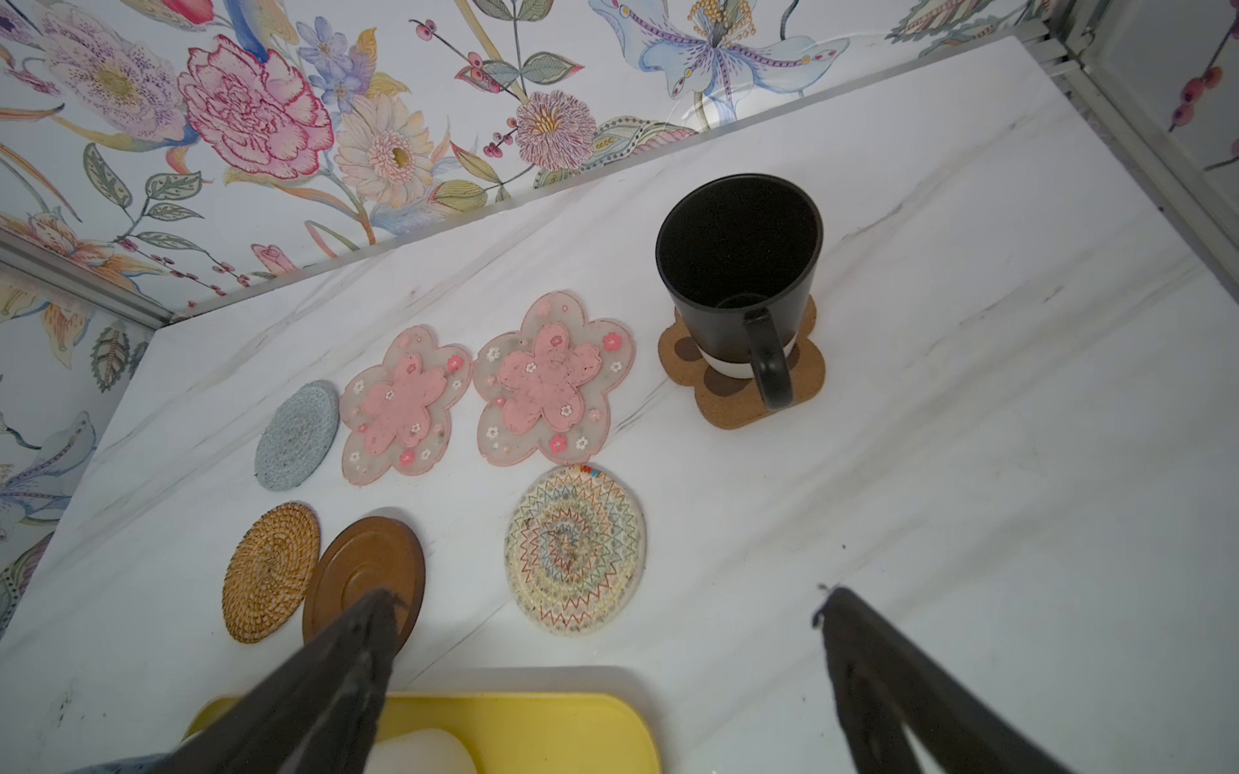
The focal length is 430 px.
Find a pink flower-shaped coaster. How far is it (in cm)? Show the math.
Position in the image: (548, 372)
Edges: (519, 460), (575, 299)
Span in pixels = √((575 − 519)² + (460 − 299)²) = 170 px
Actual span ≈ 14.2 cm
Distance = focal length × actual span ÷ span in pixels = 430 × 14.2 ÷ 170 = 35.9 cm
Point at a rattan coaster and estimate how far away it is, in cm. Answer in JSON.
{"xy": [277, 552], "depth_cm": 39.5}
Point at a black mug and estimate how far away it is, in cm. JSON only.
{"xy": [737, 248], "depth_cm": 28.9}
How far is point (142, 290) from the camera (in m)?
0.67
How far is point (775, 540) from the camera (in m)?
0.27
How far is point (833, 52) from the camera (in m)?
0.41
